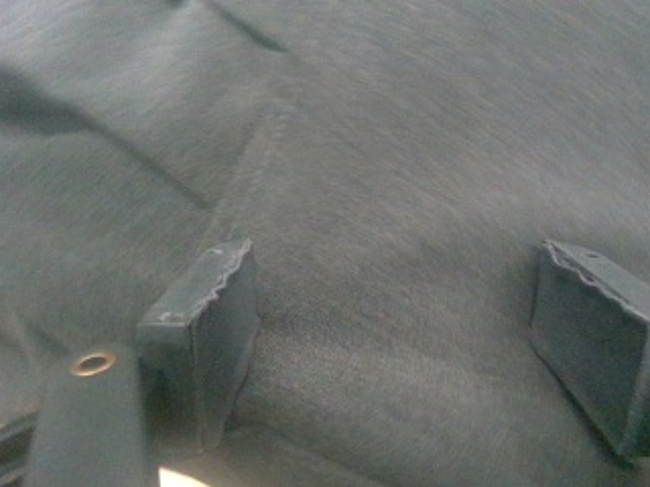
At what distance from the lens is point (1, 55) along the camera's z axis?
6.86 inches

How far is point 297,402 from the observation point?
102 millimetres

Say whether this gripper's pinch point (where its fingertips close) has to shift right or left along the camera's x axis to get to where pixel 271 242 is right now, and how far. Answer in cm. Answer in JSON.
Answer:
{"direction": "left", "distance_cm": 3.2}

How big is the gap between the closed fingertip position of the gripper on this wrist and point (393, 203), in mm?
24

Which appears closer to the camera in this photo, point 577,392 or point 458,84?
point 577,392

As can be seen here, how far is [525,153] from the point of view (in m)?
0.13

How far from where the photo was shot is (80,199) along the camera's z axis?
5.93 inches

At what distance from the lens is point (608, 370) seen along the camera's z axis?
7.6cm

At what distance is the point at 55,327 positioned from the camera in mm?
129

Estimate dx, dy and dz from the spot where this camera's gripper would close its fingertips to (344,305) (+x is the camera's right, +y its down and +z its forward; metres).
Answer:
(-0.012, 0.010, 0.004)

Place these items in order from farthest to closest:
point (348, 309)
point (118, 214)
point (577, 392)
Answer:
point (118, 214) > point (348, 309) > point (577, 392)

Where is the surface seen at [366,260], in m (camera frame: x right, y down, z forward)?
(0.011, 0.005, 0.119)

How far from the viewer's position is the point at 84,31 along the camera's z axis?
17.4 cm

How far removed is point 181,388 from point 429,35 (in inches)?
5.61

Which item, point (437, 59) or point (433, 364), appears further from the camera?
point (437, 59)

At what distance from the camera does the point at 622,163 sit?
4.99 inches

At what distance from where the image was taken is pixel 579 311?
84 millimetres

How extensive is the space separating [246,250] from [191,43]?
104mm

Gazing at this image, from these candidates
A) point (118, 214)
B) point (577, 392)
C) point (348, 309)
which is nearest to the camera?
point (577, 392)

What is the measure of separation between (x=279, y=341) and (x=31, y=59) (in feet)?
0.49

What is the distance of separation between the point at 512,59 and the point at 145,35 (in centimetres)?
13.6

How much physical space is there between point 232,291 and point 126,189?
0.08 meters

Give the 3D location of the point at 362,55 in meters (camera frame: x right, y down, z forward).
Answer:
(0.014, -0.067, 0.156)

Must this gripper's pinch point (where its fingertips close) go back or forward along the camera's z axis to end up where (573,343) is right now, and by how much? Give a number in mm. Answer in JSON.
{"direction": "back", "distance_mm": 25}

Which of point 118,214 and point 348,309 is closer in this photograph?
point 348,309

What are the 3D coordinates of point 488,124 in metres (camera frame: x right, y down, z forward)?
(0.053, -0.038, 0.138)

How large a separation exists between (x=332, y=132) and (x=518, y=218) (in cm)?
6.4
